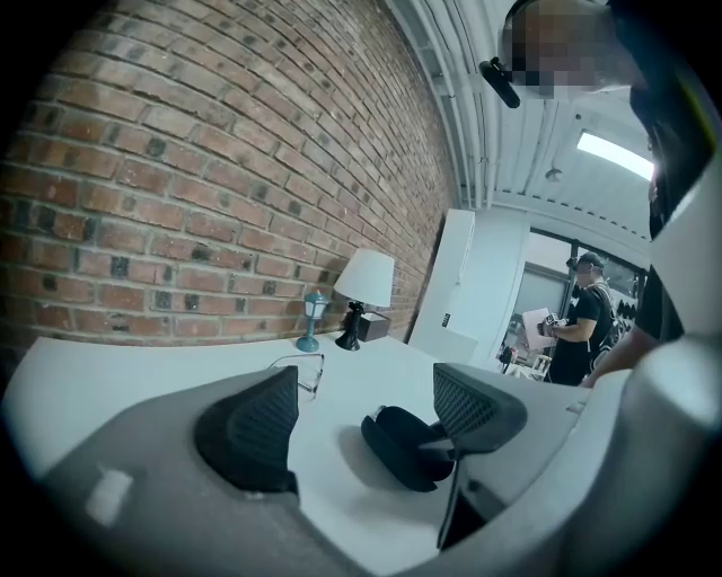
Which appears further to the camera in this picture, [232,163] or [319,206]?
[319,206]

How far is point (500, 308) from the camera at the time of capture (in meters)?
2.006

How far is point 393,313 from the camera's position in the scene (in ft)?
4.058

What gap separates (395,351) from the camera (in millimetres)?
705

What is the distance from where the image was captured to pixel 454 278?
1458 millimetres

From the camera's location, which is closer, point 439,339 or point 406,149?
point 406,149

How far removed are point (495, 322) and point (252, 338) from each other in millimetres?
2713

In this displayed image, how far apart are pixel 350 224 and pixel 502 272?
8.109 ft

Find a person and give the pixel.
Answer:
[580,316]

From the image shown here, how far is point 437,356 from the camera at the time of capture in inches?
56.83

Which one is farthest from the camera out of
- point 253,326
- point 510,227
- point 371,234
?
point 510,227

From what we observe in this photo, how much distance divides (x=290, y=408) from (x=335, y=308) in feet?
2.063

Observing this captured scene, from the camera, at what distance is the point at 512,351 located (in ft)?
6.340

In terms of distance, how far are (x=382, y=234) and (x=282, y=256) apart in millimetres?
529

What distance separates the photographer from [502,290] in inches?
79.38

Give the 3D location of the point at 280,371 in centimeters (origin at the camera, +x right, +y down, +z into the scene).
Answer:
(-4.3, 4.6, 7.7)

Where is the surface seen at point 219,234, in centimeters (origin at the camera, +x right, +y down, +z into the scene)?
(-32.0, -10.6, 30.5)

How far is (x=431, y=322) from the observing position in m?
1.523

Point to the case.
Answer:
[405,449]
